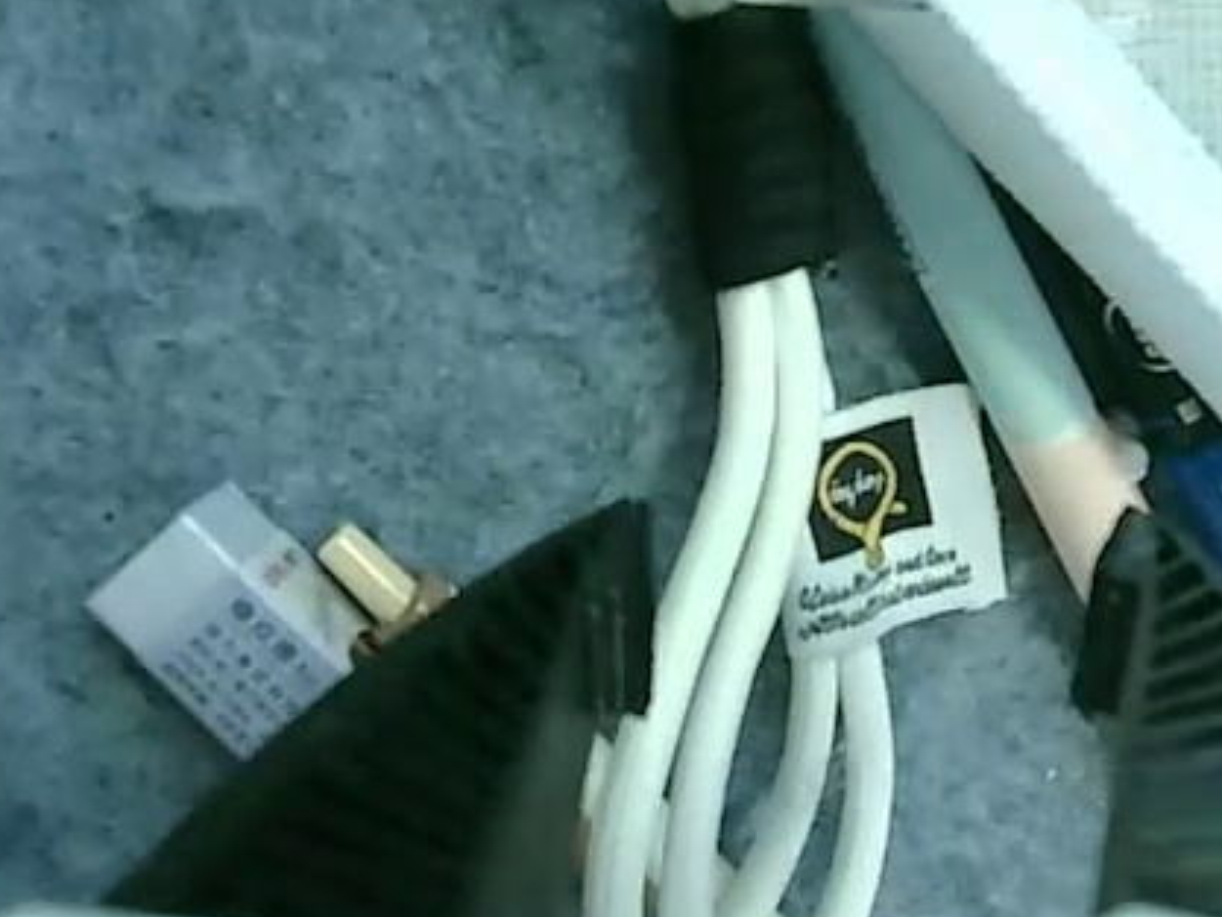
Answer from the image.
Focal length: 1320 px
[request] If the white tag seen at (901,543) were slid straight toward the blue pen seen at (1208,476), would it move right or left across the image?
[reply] Right
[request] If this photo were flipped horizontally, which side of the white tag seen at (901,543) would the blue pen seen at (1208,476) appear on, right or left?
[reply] Left
